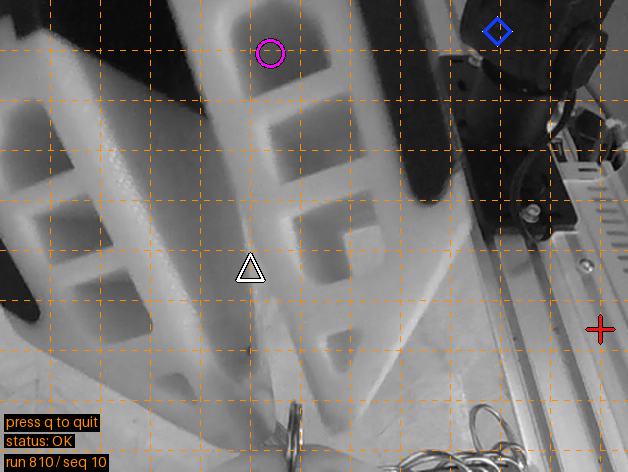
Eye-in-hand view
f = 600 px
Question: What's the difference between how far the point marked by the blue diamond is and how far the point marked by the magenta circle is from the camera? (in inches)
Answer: 12.6 inches

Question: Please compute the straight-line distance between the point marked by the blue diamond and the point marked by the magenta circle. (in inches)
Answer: 14.2 inches

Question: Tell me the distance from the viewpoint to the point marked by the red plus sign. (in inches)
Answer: 15.2 inches

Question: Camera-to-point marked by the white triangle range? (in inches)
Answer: 4.2 inches

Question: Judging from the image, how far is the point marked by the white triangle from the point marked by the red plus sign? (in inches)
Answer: 13.6 inches

